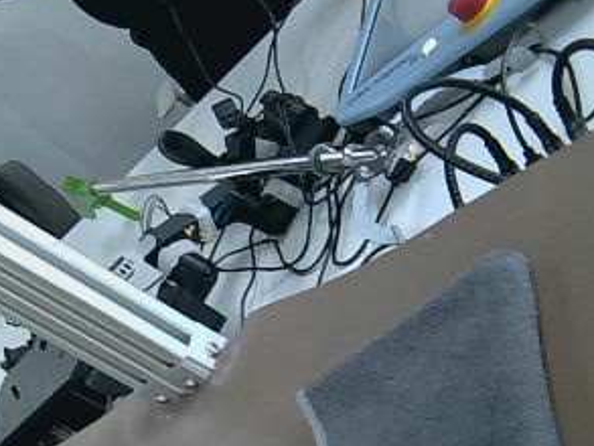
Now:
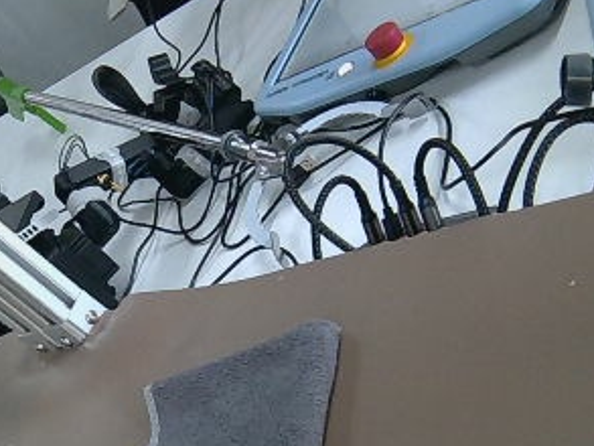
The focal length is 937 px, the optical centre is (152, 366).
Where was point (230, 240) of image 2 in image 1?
[343, 257]
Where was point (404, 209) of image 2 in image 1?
[549, 144]
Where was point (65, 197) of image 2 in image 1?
[155, 259]
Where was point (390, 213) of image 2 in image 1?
[532, 155]
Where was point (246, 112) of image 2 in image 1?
[328, 128]
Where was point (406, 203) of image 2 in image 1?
[550, 136]
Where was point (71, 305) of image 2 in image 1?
[188, 341]
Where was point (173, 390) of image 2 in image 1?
[332, 386]
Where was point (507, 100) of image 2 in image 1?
out of view
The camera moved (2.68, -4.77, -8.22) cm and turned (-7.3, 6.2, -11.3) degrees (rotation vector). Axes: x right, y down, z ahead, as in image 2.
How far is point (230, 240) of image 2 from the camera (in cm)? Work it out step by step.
Same point in image 1: (343, 257)
Lens distortion: small
Corrected for the turn = (343, 257) rotated by (7.3, -6.2, 11.3) degrees = (272, 167)
Disparity in y = 167 - 240 = -73 px
Pixels from centre = 167 - 366 = -199 px
Depth = (focal length · move down - pixels from centre · move ahead) / disparity = (937 · (-4.77) - (-199) · (-8.22)) / (-73) = (-4469.49 - 1635.78) / (-73) = -6105.27 / (-73) = 83.6 cm
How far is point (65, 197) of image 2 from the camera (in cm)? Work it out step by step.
Same point in image 1: (155, 259)
Lens distortion: small
Corrected for the turn = (155, 259) rotated by (7.3, -6.2, 11.3) degrees = (86, 128)
Disparity in y = 128 - 197 = -69 px
Pixels from centre = 128 - 366 = -238 px
Depth = (focal length · move down - pixels from centre · move ahead) / disparity = (937 · (-4.77) - (-238) · (-8.22)) / (-69) = (-4469.49 - 1956.36) / (-69) = -6425.85 / (-69) = 93.1 cm
